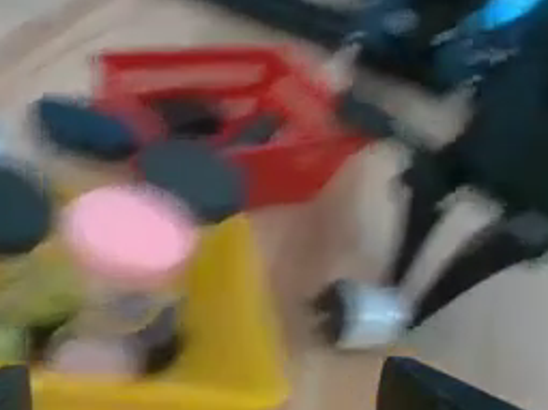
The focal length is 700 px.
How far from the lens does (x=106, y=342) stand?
26.8cm

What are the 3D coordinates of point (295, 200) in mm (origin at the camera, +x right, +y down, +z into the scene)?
(12, -2, 466)

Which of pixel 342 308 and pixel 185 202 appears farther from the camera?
pixel 342 308

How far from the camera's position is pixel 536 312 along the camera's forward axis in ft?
1.498

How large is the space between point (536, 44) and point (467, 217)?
0.192 meters

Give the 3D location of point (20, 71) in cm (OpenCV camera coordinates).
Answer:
(-18.2, -9.6, 48.7)

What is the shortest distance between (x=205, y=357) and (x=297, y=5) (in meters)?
0.495

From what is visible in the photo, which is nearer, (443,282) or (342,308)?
(342,308)

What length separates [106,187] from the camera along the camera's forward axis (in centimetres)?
24.4

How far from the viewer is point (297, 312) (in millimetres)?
383

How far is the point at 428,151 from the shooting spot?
0.382 meters

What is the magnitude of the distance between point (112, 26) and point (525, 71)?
357 mm

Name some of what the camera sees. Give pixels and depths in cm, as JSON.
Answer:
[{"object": "pink disc", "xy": [130, 230], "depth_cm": 22.9}, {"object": "yellow basket", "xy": [82, 406], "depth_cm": 24.0}]

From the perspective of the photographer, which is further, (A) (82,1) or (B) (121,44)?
(A) (82,1)

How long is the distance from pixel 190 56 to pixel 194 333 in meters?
0.208

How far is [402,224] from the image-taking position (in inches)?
15.37

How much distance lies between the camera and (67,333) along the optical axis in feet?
0.884

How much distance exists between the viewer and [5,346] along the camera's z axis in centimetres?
25.4
